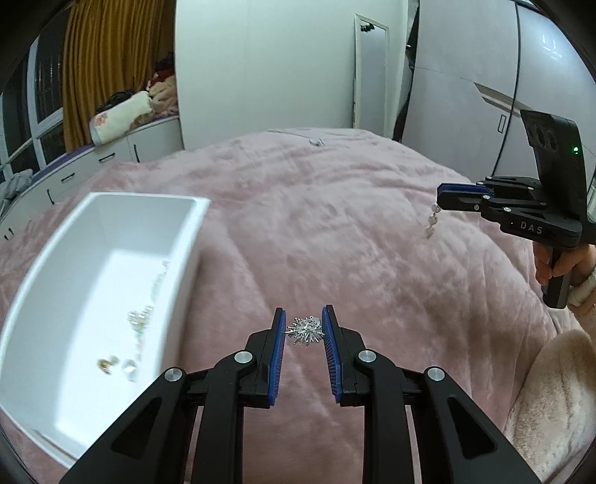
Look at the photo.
The nearer to the camera, of the silver brooch at (306, 330) and the bed at (335, 231), is the silver brooch.
Between the spot at pixel (267, 182) and the spot at pixel (111, 338), the one lying at greater depth is the spot at pixel (267, 182).
Seen from the camera, of the spot at pixel (495, 262) and the spot at pixel (229, 111) the further one is the spot at pixel (229, 111).
Relative to the camera, the spot at pixel (389, 172) is deeper than the spot at pixel (182, 250) by 14.3 inches.
Seen from the camera, the spot at pixel (205, 280) lies at a depth of 10.7 inches.
